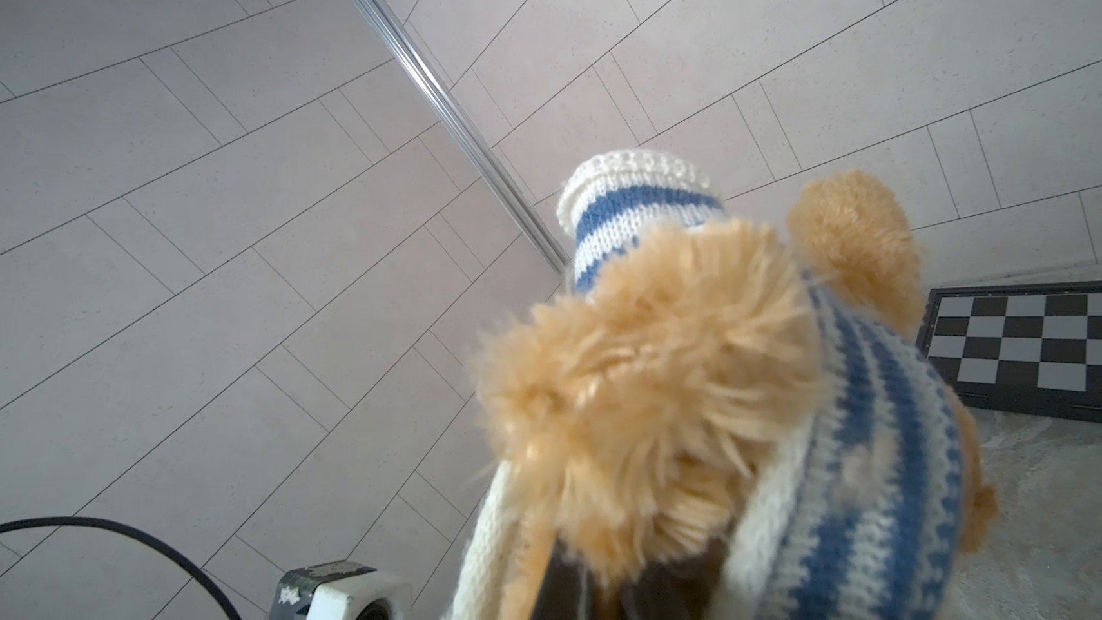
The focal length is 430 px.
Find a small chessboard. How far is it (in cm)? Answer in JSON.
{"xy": [1012, 355], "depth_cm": 40.3}
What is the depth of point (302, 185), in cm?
66.3
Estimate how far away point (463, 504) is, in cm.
71.6
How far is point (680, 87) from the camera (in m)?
0.59
